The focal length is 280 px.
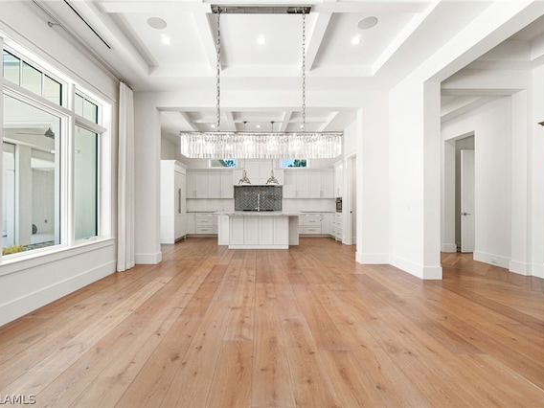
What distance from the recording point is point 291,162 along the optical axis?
10300 mm

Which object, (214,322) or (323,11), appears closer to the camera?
(214,322)

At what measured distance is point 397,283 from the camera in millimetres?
3768

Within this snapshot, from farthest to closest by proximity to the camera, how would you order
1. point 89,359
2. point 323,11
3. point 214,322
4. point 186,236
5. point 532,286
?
point 186,236 > point 532,286 > point 323,11 > point 214,322 > point 89,359

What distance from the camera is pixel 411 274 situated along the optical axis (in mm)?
4302

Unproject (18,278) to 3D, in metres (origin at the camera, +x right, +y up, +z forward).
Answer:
(-2.40, -0.70, 2.70)

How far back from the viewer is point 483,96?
483cm

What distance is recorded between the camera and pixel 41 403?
4.85 ft

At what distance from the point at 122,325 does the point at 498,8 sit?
15.3ft

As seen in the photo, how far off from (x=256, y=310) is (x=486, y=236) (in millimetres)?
4802

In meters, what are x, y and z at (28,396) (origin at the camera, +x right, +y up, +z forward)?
(-1.32, -1.04, 1.54)

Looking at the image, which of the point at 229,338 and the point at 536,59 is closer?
the point at 229,338

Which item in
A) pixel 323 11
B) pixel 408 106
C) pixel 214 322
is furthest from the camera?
pixel 408 106

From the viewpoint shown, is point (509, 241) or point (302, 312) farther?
point (509, 241)

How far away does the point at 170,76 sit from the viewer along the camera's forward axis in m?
4.45

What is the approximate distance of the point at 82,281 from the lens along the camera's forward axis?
12.0ft

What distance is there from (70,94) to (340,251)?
5.76 metres

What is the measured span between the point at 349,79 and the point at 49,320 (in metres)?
4.95

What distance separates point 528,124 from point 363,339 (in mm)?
4502

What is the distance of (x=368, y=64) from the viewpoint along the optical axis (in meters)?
4.46

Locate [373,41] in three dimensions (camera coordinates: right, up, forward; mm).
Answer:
(1352, 2171, 3772)

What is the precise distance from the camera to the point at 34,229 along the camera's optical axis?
3.20 metres

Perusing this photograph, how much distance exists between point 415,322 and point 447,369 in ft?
2.47
